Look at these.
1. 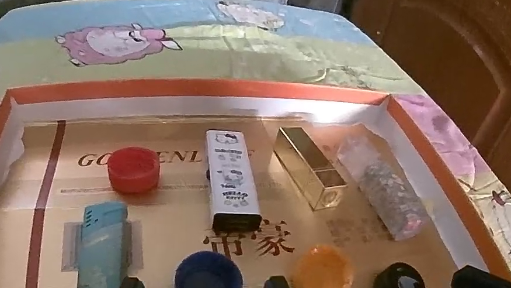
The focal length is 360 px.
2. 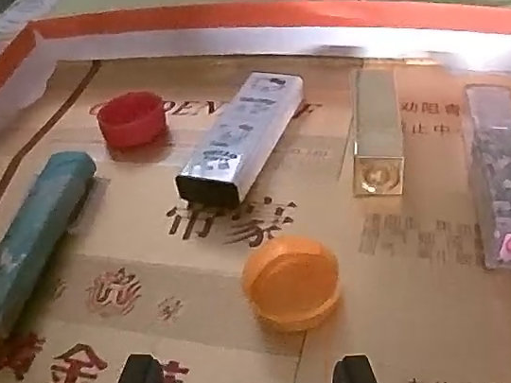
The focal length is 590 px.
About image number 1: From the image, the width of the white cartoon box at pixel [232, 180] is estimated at 26 mm.
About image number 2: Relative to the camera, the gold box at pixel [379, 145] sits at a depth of 202 mm.
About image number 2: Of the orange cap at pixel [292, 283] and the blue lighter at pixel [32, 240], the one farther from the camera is the blue lighter.
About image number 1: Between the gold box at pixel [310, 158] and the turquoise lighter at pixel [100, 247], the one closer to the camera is the turquoise lighter.
